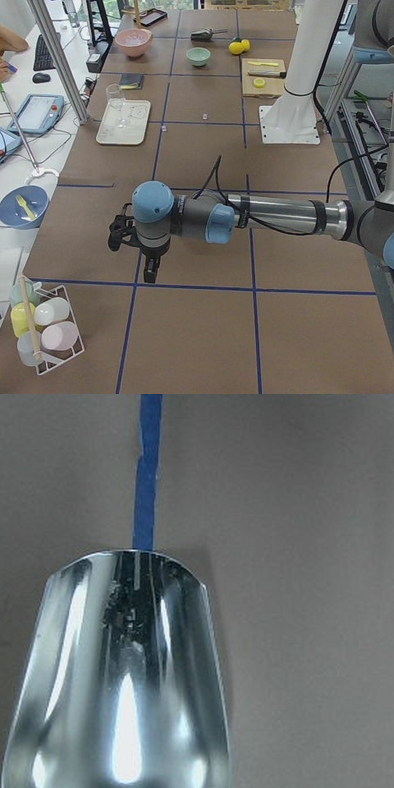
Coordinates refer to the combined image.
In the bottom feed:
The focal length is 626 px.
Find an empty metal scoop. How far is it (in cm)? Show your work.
Position in the image: (114, 728)
Opposite edges: (12, 724), (226, 724)
Apparent span = 226 - 12 = 214 px
Physical span ~ 9.6 cm
Distance = focal length * physical span / apparent span = 626 * 9.6 / 214 = 28.1 cm
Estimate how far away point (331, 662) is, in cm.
31.3
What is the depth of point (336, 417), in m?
0.302
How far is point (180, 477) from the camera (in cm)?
30.0
